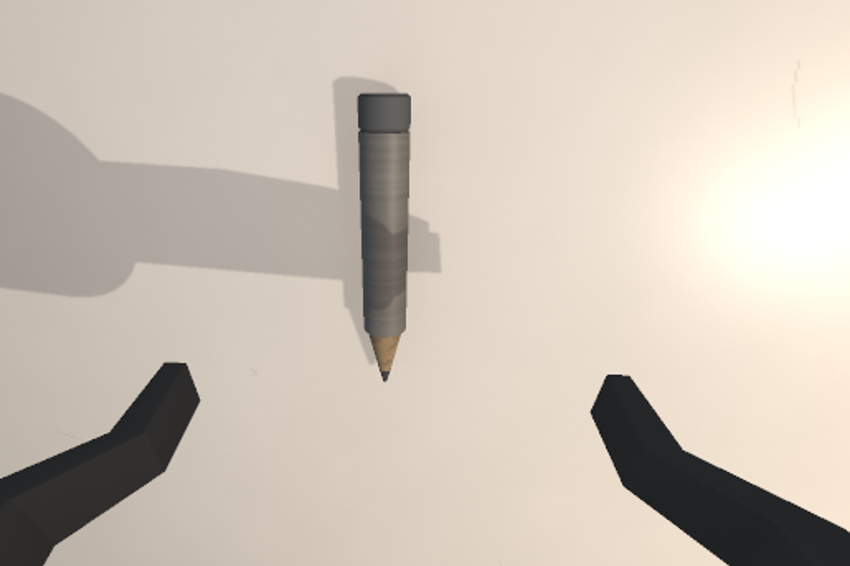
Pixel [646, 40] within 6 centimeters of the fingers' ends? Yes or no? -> No.
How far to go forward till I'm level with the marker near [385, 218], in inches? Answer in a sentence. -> Moving straight along its axis, the tool tip reaches the level of the marker near [385, 218] after 1.9 inches.
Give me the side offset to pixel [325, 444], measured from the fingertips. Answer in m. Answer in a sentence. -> Compared with the fingertips, pixel [325, 444] sits off to the side by 0.032 meters to the left.
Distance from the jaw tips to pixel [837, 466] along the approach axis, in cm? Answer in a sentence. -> Depth-wise, along the approach, pixel [837, 466] lies in front of the fingers by 3.0 centimeters.
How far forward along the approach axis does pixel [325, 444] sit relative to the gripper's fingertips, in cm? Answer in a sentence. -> In the pointing direction, the distance still to close between the jaws and pixel [325, 444] is 4.8 centimeters.
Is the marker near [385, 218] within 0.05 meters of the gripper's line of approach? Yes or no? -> Yes.
